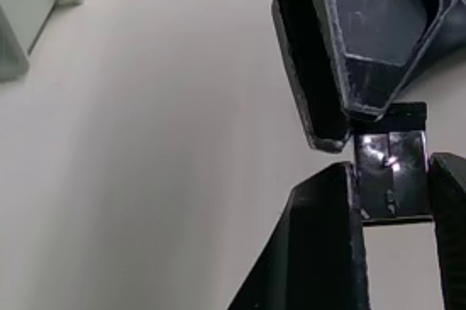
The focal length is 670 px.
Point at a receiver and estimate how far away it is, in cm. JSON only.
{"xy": [393, 168], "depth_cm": 9.5}
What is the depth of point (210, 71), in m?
0.377
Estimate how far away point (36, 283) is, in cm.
30.4
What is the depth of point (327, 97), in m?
0.095
